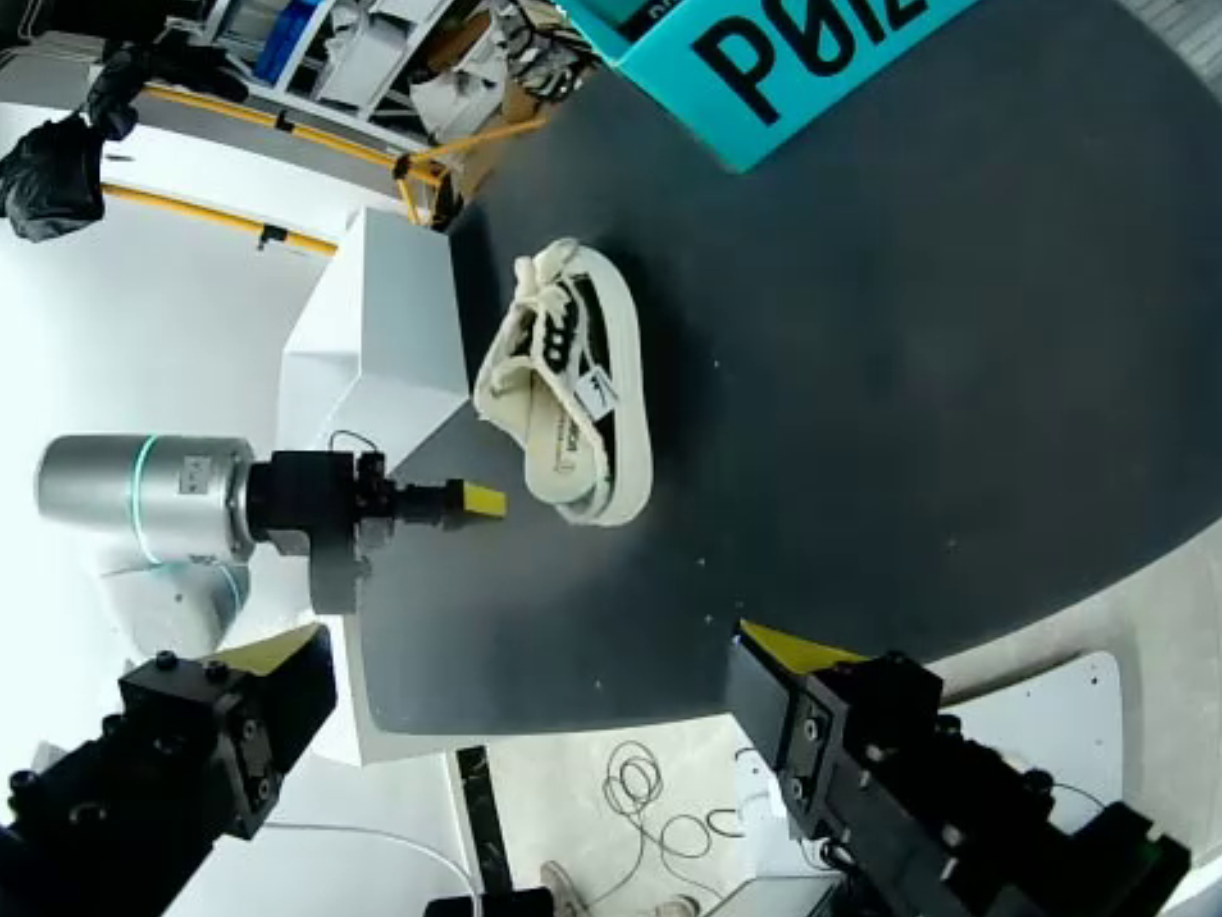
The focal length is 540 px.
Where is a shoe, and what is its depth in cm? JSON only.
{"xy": [572, 388], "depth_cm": 39.2}
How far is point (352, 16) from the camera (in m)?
1.579
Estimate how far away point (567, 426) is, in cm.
42.5
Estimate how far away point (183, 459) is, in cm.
32.0
